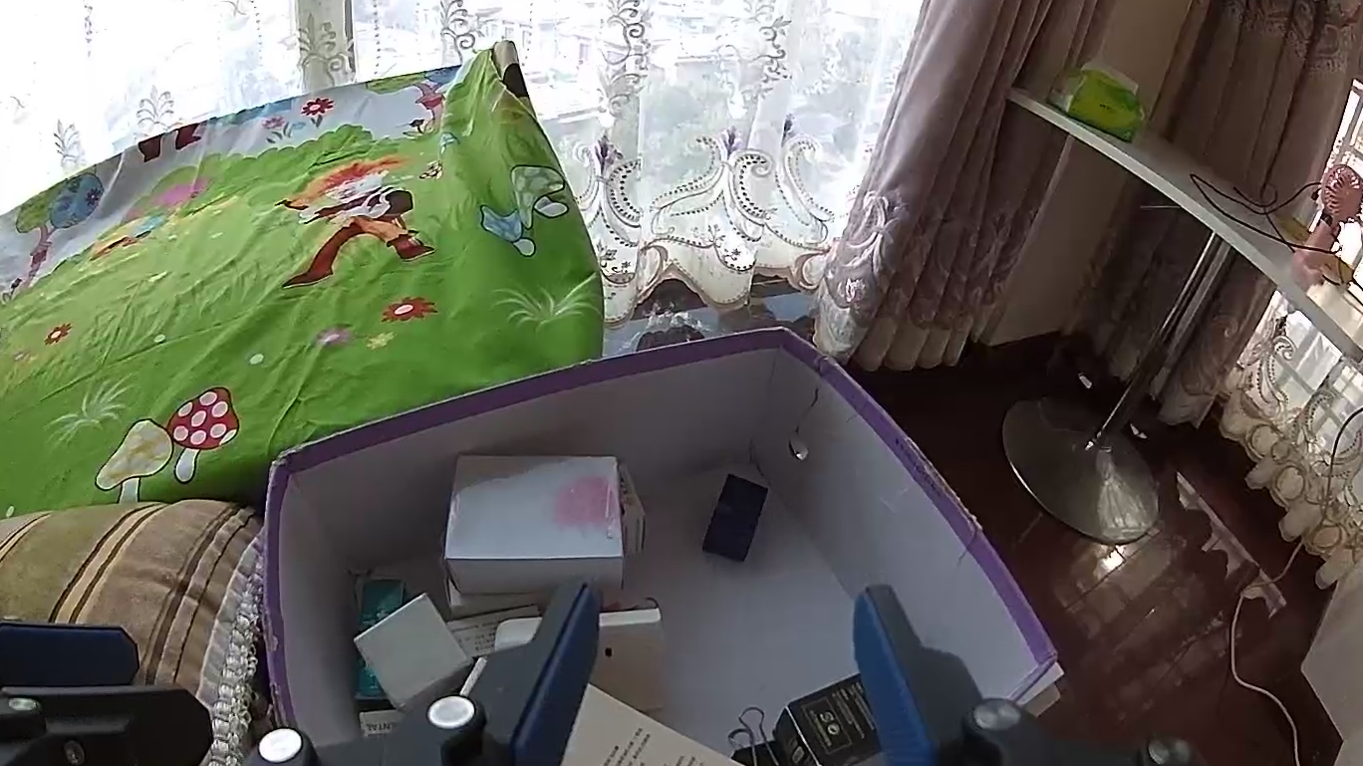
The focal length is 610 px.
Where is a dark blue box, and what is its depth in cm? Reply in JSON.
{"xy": [735, 517], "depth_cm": 37.5}
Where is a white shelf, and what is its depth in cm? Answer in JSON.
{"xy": [1187, 184], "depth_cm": 65.0}
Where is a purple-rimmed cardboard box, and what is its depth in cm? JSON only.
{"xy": [928, 513], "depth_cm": 30.0}
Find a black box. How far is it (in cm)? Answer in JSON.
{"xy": [833, 727], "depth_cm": 27.3}
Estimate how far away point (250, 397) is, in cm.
27.7
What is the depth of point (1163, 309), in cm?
119.5
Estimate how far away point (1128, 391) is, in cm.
106.9
